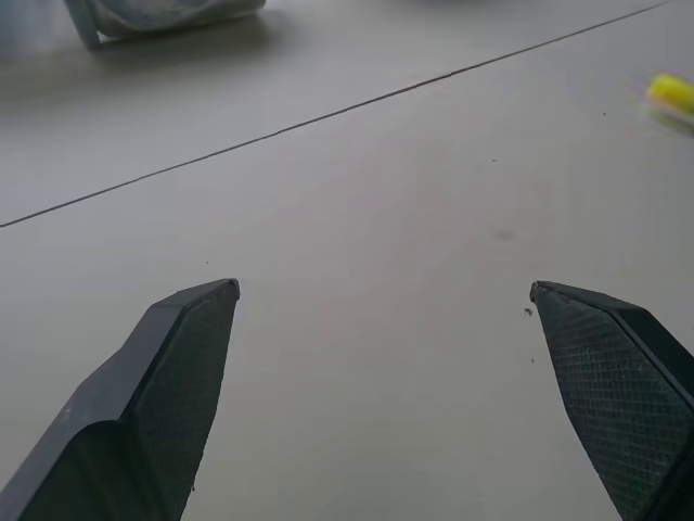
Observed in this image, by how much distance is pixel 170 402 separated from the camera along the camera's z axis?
65 mm

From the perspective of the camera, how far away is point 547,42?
0.330 metres

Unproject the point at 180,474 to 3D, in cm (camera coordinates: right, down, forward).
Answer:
(-2.7, 3.5, 6.9)

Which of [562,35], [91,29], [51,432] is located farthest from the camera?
[562,35]

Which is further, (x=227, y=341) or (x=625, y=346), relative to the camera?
(x=227, y=341)

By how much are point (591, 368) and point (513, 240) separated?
0.123 m

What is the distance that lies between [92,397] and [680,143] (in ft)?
1.040

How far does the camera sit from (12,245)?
16.9 cm

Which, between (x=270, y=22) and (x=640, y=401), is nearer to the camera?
(x=640, y=401)

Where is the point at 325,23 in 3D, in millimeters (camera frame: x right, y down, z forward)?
(-16, -176, 310)

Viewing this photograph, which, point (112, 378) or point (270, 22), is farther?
point (270, 22)

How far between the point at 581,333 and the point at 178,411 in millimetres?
75

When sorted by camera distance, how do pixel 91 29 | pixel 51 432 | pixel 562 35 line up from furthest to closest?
pixel 562 35
pixel 91 29
pixel 51 432

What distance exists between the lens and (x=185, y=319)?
7.3 cm

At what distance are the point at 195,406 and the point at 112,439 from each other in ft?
0.062

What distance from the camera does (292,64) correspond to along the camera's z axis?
0.903 ft

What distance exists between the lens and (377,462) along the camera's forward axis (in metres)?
0.118

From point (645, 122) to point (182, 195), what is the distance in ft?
0.924

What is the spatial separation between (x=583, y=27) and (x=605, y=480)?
390 millimetres

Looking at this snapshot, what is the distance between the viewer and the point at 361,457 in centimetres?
11.8

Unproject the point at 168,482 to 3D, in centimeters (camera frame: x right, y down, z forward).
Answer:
(-2.7, 3.4, 6.5)

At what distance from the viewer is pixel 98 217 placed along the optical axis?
0.603 ft

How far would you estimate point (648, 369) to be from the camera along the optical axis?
6.5 centimetres
